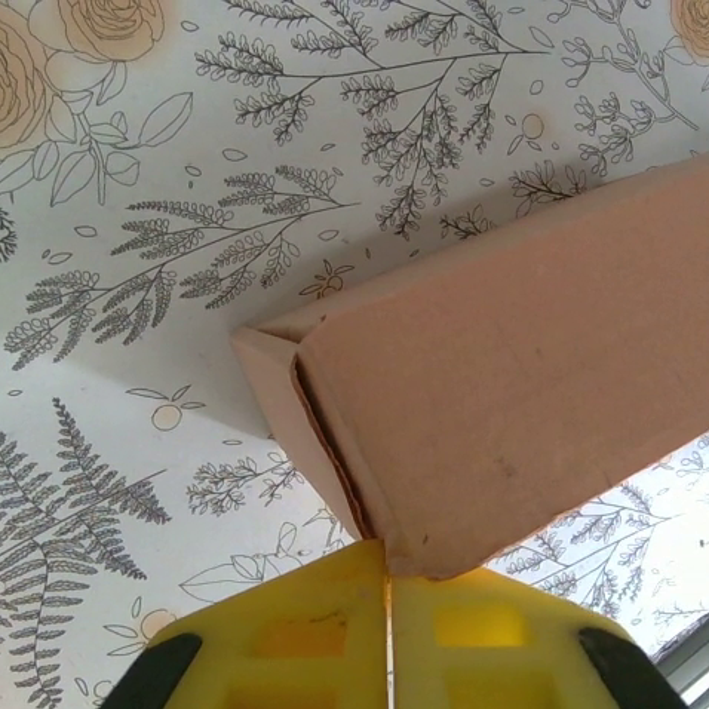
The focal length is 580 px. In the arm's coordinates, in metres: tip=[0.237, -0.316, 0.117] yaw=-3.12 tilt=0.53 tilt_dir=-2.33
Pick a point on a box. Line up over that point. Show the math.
Box: pixel (465, 396)
Going straight down, the gripper lands at: (269, 440)
Gap right in the image ≈ 0.012 m
Gap up in the image ≈ 0.029 m
Image right, in the arm's axes = (cos(yaw), sin(yaw)) = (cos(-3.12), sin(-3.12)) = (-1.000, -0.022)
Image up, in the arm's axes = (-sin(yaw), cos(yaw)) = (0.022, -1.000)
Move = gap right × image right + gap up × image up = 0.012 × (-1.000, -0.022) + 0.029 × (0.022, -1.000) = (-0.011, -0.029) m
Goal = tip + move = (0.237, -0.316) + (-0.011, -0.029) = (0.226, -0.345) m
Length of the move = √((-0.011)² + (-0.029)²) = 0.031 m
Lined up before the move (within 0.02 m)? 0.031 ≥ 0.02, so no
